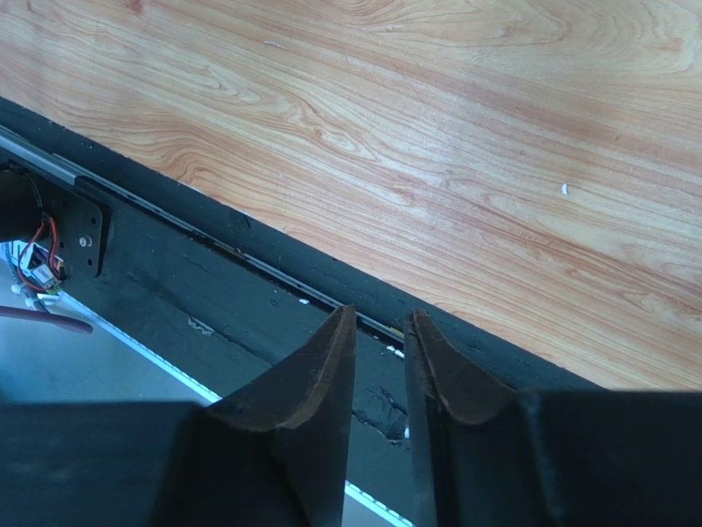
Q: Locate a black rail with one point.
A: column 202, row 274
